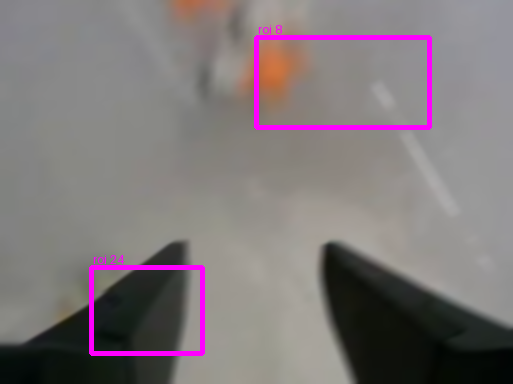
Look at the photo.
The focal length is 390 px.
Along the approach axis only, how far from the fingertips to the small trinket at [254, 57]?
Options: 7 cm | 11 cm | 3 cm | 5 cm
7 cm

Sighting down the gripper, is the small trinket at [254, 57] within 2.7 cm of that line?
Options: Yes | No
No

